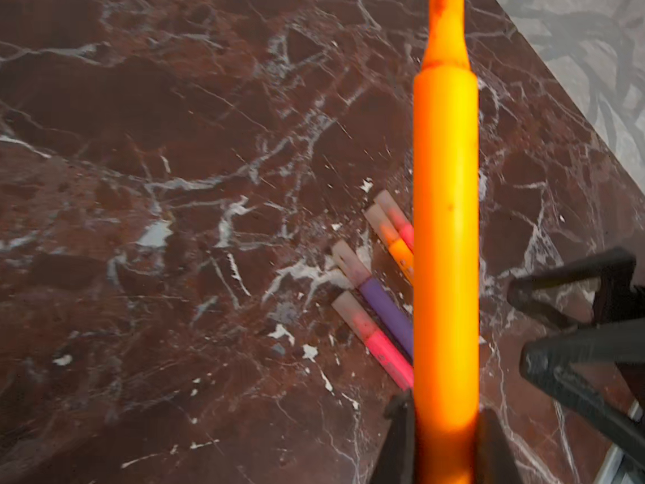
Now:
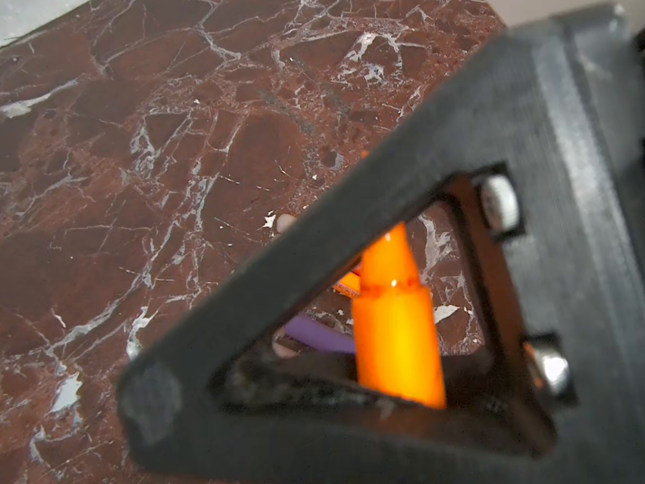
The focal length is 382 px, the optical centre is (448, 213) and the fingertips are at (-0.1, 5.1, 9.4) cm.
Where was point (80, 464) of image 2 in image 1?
[152, 305]
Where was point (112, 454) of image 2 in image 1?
[183, 312]
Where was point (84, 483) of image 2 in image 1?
[151, 324]
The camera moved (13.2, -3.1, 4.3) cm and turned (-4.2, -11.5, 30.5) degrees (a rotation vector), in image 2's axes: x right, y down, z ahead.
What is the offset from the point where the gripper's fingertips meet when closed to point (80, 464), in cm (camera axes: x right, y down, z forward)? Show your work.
In image 1: (152, 305)
Lens distortion: small
With the camera's turn undone = (152, 305) rotated by (4.2, 11.5, -30.5) degrees = (328, 370)
Shift in x = 328 − 80 = 248 px
Pixels from centre = 328 − 448 = -120 px
Depth = (focal length × move right − pixels from centre × move ahead) / shift = (382 × 13.2 − (-120) × 4.3) / 248 = (5042.4 − (-516)) / 248 = 5558.4 / 248 = 22.4 cm
Right of the camera ≈ -21.7 cm
Down from the camera ≈ 13.8 cm
From the fingertips = (right, down, depth) − fingertips = (-21.7, 13.8, 22.4) − (-0.1, 5.1, 9.4) = (-21.6, 8.7, 13.0) cm
Is that point where the fingertips would close? no
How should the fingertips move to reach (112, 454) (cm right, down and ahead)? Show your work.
In image 1: (183, 312)
Lens distortion: small
With the camera's turn undone = (183, 312) rotated by (4.2, 11.5, -30.5) degrees = (353, 364)
Shift in x = 353 − 112 = 241 px
Pixels from centre = 353 − 448 = -95 px
Depth = (focal length × move right − pixels from centre × move ahead) / shift = (382 × 13.2 − (-95) × 4.3) / 241 = (5042.4 − (-408.5)) / 241 = 5450.9 / 241 = 22.6 cm
Right of the camera ≈ -19.9 cm
Down from the camera ≈ 13.3 cm
From the fingertips = (right, down, depth) − fingertips = (-19.9, 13.3, 22.6) − (-0.1, 5.1, 9.4) = (-19.8, 8.2, 13.2) cm
Is that point where the fingertips would close? no
